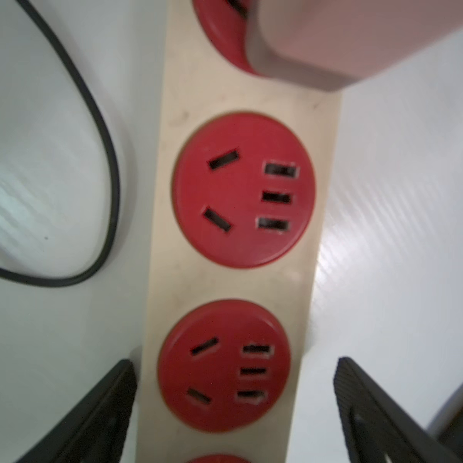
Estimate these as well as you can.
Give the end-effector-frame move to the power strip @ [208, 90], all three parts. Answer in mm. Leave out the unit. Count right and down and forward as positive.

[-8, -87, 15]

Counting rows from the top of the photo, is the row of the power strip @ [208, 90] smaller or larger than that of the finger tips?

smaller

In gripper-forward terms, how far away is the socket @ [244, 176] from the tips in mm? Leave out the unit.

9

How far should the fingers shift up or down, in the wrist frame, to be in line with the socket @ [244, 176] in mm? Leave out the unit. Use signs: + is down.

-67

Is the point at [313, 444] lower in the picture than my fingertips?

yes

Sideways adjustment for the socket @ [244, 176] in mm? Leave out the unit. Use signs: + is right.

2

